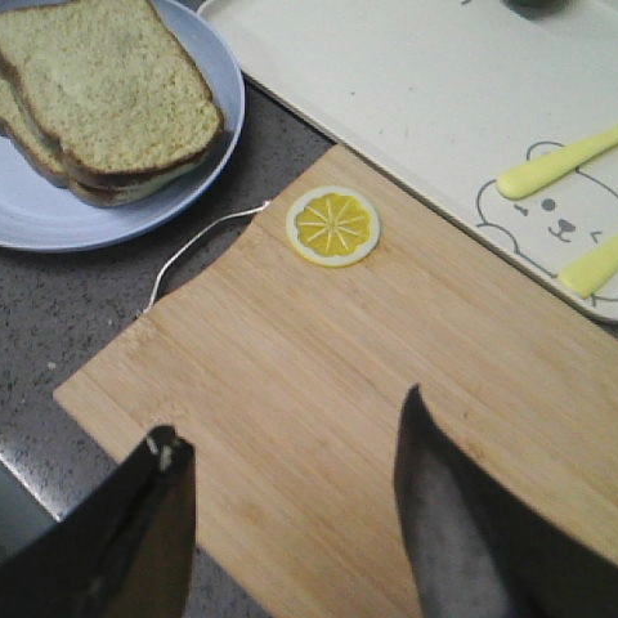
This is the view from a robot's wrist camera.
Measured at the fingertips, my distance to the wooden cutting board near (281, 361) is 236 millimeters.
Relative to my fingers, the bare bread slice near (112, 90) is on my left.
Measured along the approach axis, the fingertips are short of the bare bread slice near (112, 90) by 306 millimeters.
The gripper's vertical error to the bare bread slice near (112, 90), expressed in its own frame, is 51 millimeters up.
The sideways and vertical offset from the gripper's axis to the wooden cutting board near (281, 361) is 4 millimeters left and 88 millimeters down.
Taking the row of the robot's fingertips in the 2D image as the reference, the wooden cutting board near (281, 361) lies above it.
